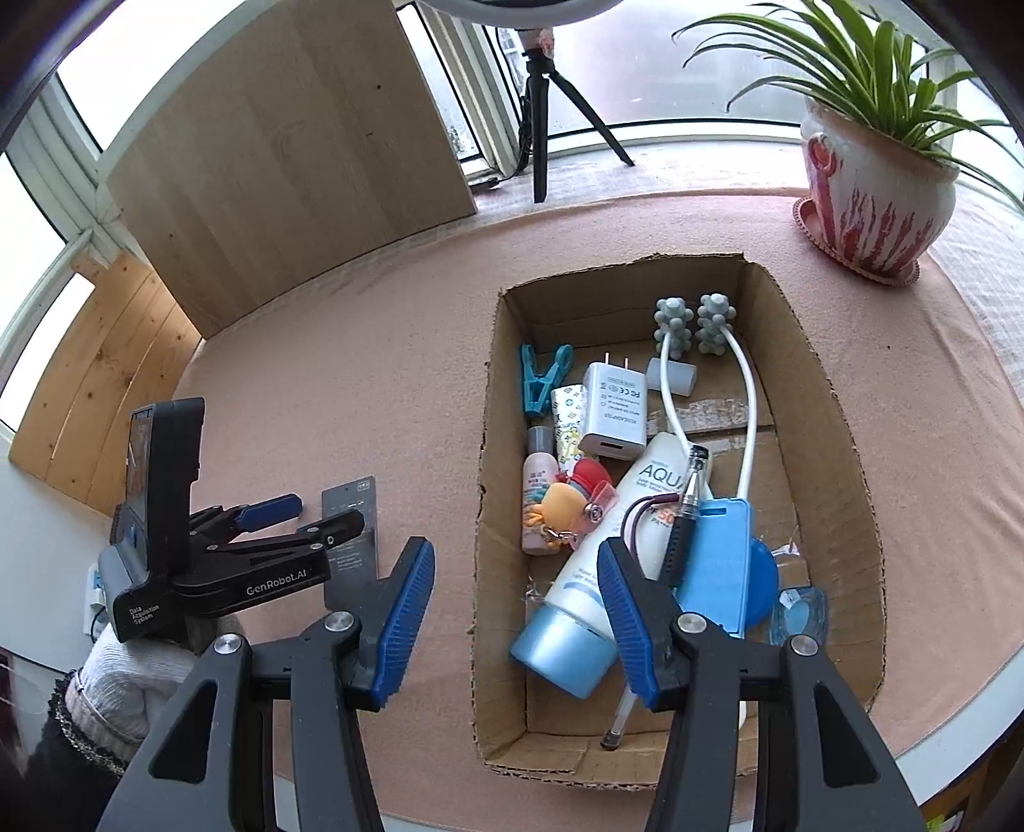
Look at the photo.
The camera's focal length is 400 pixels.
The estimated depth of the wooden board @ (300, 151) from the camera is 334 millimeters.
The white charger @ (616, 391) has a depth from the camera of 208 millimeters.
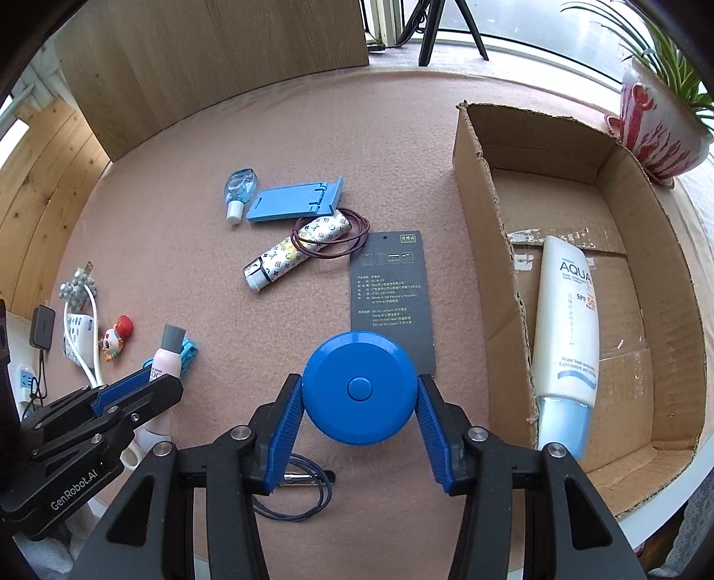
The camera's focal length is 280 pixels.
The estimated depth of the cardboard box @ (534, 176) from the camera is 182 millimeters.
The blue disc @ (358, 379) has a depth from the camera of 107 millimeters.
